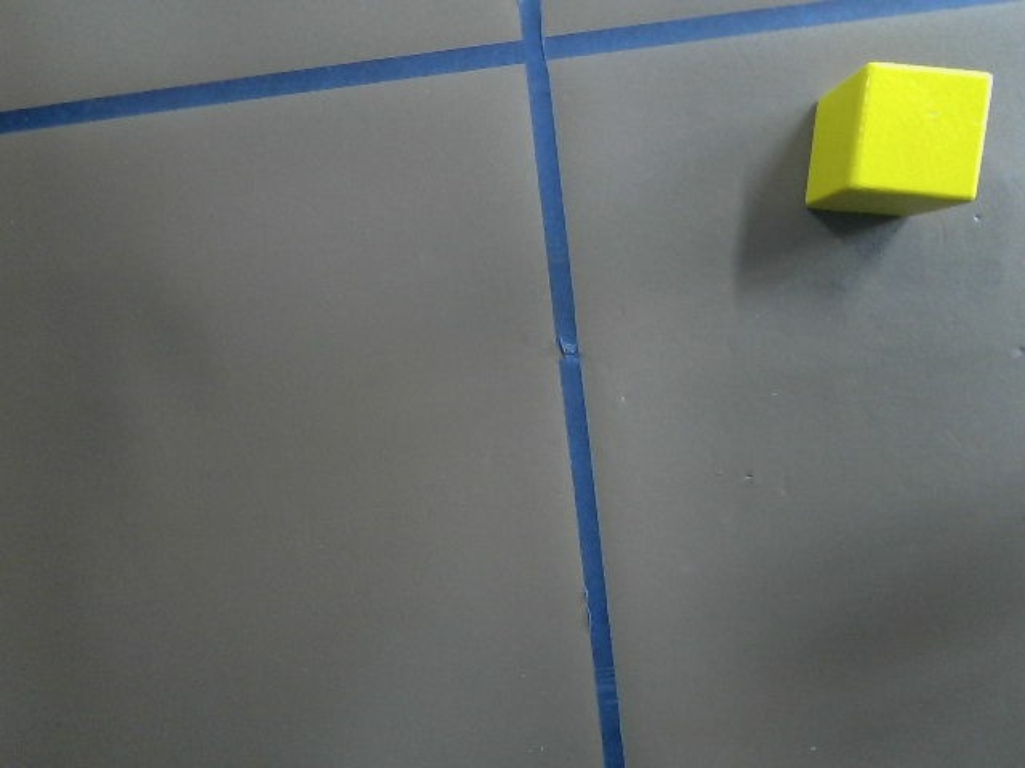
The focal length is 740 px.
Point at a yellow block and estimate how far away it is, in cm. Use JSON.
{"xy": [899, 140], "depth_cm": 28.0}
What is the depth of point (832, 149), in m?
0.30
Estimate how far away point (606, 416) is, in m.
0.34
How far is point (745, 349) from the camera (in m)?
0.34
